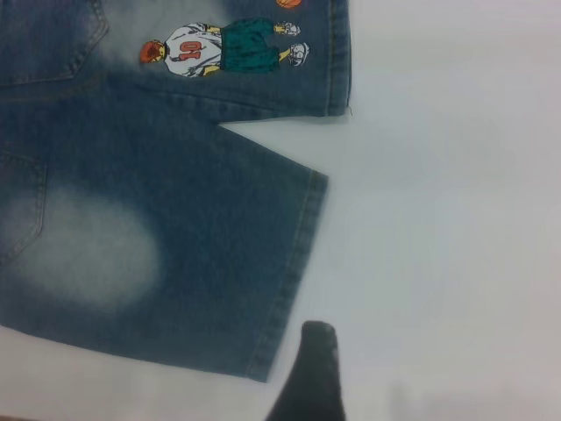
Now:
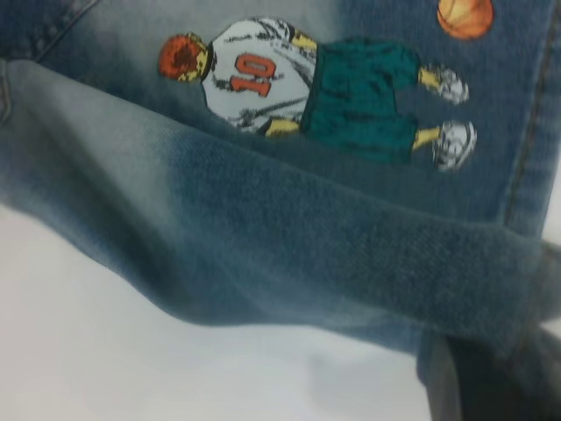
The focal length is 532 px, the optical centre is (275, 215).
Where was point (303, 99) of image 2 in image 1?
[219, 54]
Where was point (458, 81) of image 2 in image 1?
[293, 26]
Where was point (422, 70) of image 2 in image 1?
[275, 26]
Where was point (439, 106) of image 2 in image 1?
[287, 39]
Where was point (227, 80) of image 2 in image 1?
[177, 56]
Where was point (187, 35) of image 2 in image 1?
[151, 41]
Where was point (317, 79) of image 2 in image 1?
[224, 43]
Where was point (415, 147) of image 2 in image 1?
[280, 60]
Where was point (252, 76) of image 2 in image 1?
[189, 51]
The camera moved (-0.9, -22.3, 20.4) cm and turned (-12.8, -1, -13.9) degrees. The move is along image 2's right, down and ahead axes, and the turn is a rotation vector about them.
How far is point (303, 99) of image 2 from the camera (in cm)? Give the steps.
Same point in image 1: (219, 54)
Lens distortion: small
Without the rotation = (219, 54) rotated by (12.8, 1, 13.9) degrees = (283, -95)
Shift in y = -95 - 99 = -194 px
Pixels from centre = -95 - 215 = -310 px
Depth = (focal length * move down - pixels from centre * move ahead) / shift = (532 * (-22.3) - (-310) * 20.4) / (-194) = (-11863.6 - (-6324)) / (-194) = -5539.6 / (-194) = 28.6 cm
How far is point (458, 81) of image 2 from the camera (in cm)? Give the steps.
Same point in image 1: (293, 26)
Lens distortion: small
Without the rotation = (293, 26) rotated by (12.8, 1, 13.9) degrees = (370, -108)
Shift in y = -108 - 81 = -189 px
Pixels from centre = -108 - 215 = -323 px
Depth = (focal length * move down - pixels from centre * move ahead) / shift = (532 * (-22.3) - (-323) * 20.4) / (-189) = (-11863.6 - (-6589.2)) / (-189) = -5274.4 / (-189) = 27.9 cm
